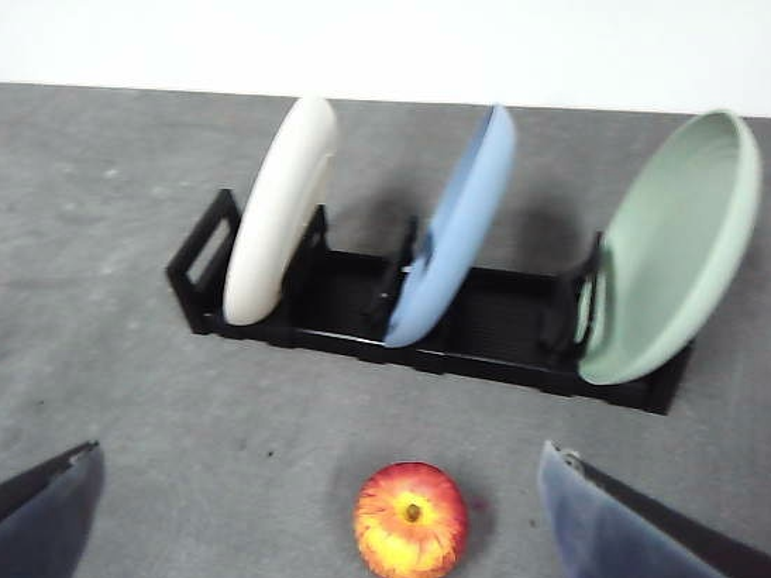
Q: If this image is rotated 90 degrees counterclockwise, would the apple end up above or below the gripper?
A: above
Q: Once the photo is flipped left to right, which side of the frame holds the sage-green plate near (674, 243), right or left?
A: left
